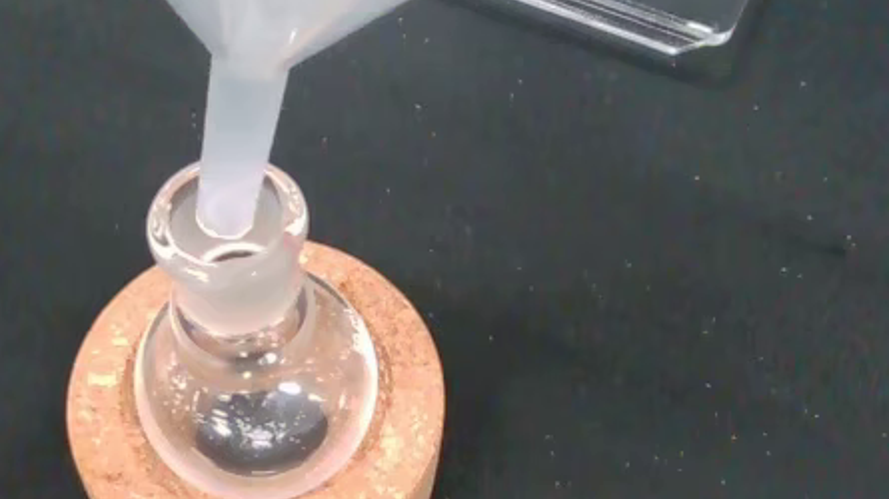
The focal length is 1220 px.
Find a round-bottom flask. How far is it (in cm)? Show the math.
Location: (256, 372)
Endpoints: (145, 332), (367, 338)
Apparent size = sqrt((367 - 145)^2 + (338 - 332)^2) = 222 px
Actual size ≈ 4.5 cm
Distance = focal length * actual size / apparent size = 1220 * 4.5 / 222 = 24.7 cm
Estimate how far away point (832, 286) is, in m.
0.302
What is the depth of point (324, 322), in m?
0.241
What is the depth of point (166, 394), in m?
0.239
